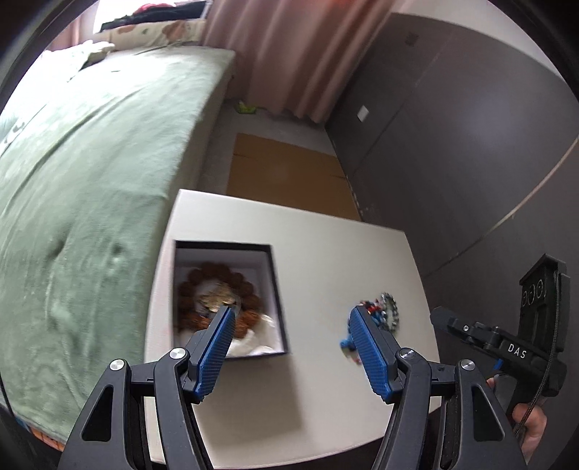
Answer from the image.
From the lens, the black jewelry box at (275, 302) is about 21.2 cm away.
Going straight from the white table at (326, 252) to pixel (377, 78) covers 130.0 cm.
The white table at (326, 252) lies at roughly 33.5 cm from the camera.
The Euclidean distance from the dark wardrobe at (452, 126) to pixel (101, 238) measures 103.7 cm.
